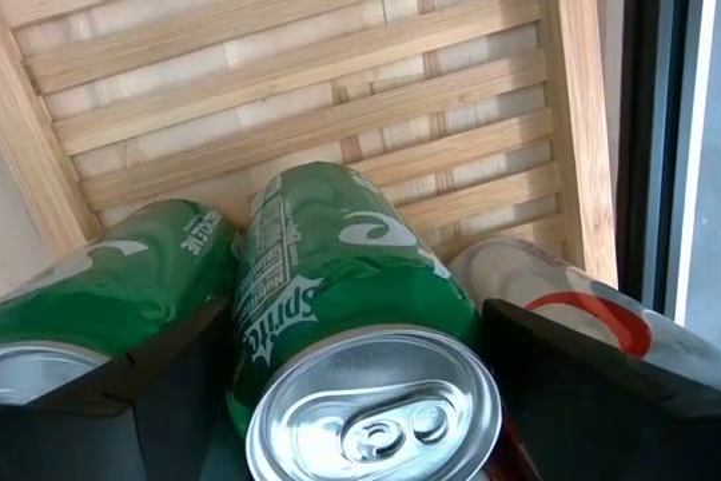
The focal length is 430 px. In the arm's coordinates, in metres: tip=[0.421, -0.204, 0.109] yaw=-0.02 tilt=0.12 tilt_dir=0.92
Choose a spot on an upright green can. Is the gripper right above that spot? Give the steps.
Upright green can: at (351, 349)
Going straight down, the gripper lands at: (369, 314)
Offset right in the picture ≈ -0.008 m
Offset up in the picture ≈ 0.006 m (measured parallel to the ground, though from here the point appears below the landing spot)
Picture right, in the arm's axes = (cos(yaw), sin(yaw)) = (cos(-0.02), sin(-0.02)) = (1.000, -0.020)
Picture up, in the arm's axes = (-sin(yaw), cos(yaw)) = (0.020, 1.000)
Move = offset right × picture right + offset up × picture up = -0.008 × (1.000, -0.020) + 0.006 × (0.020, 1.000) = (-0.008, 0.006) m
Target = tip + move = (0.421, -0.204) + (-0.008, 0.006) = (0.413, -0.198) m
Distance to move = √((-0.008)² + 0.006²) = 0.010 m
Lined up (within 0.02 m)? 0.010 < 0.02, so yes
